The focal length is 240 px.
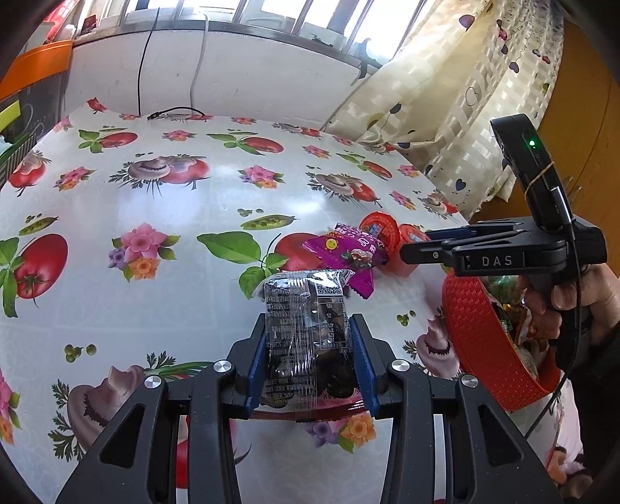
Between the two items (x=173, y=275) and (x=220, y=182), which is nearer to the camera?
(x=173, y=275)

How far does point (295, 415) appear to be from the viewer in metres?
0.09

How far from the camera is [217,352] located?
0.11 meters

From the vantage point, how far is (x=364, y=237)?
0.17 m

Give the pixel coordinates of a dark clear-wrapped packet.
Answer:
[308, 333]

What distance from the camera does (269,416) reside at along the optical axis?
0.09 meters

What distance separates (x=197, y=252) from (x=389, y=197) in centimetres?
27.9

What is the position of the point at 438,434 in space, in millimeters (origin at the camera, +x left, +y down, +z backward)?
(-89, 117, -111)

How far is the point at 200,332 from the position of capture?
11.5 cm

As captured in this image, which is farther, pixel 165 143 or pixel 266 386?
pixel 165 143

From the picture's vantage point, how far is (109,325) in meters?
0.09

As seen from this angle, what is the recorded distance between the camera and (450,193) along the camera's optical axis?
0.69 metres

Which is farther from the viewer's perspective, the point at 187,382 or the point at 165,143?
the point at 165,143

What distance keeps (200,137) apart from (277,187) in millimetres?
158

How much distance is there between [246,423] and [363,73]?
0.62 metres

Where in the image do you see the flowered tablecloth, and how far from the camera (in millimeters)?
(155, 295), 117 millimeters

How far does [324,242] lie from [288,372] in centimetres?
9.7

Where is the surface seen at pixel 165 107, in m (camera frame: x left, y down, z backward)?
(0.301, -0.325, -0.362)

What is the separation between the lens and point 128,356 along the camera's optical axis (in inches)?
3.47
